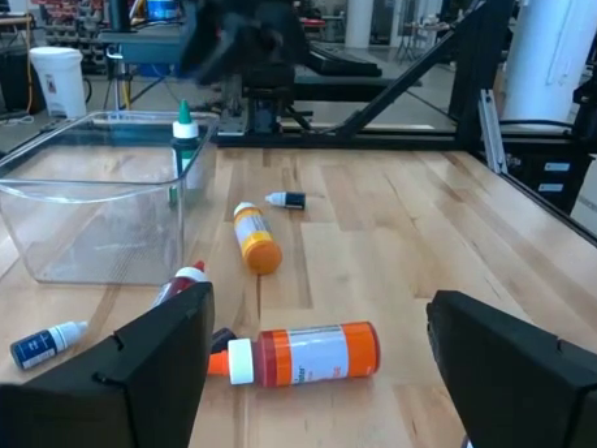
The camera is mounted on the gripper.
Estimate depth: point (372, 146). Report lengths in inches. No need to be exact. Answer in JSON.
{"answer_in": 30}
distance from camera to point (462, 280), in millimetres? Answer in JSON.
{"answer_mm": 407}
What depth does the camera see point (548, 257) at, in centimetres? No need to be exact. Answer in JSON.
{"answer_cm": 45}
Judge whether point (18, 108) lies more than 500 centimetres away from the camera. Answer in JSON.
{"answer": false}
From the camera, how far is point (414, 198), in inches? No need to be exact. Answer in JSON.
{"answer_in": 23}
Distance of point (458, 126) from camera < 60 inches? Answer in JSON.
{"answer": true}
